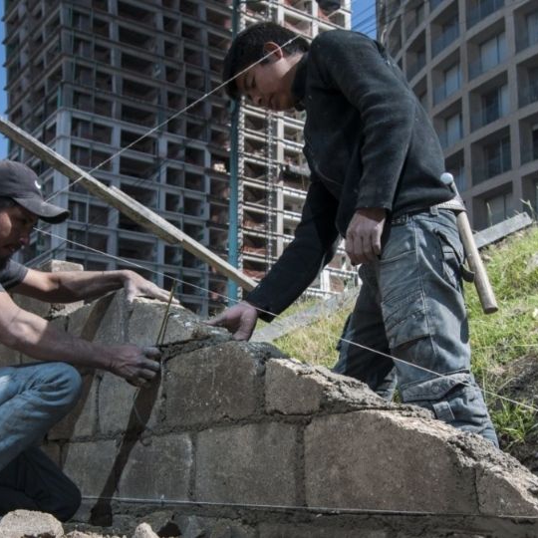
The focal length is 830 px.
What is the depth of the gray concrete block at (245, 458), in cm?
273.2
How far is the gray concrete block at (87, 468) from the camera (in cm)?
364.1
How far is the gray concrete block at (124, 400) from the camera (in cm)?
345.3
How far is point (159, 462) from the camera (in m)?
3.148
